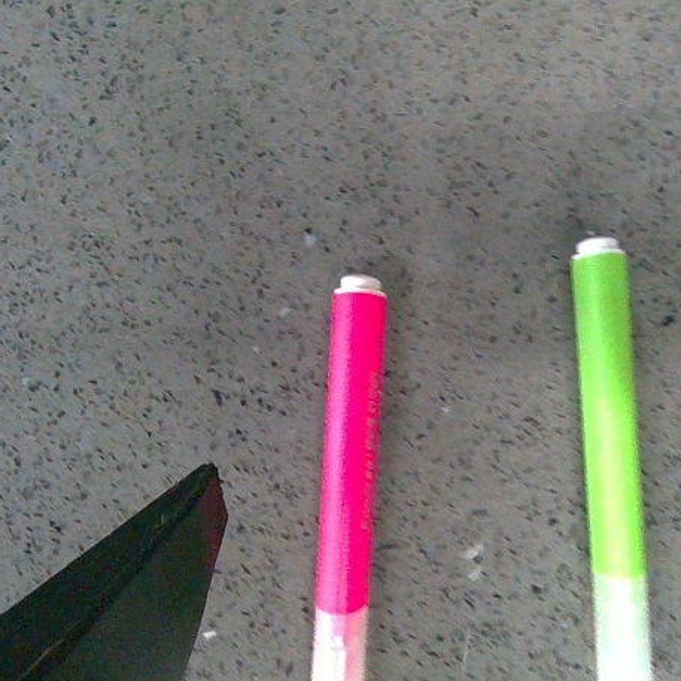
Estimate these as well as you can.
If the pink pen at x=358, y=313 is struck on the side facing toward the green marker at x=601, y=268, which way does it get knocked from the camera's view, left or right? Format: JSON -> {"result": "left"}
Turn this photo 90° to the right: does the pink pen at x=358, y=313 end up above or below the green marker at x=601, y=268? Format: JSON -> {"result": "above"}
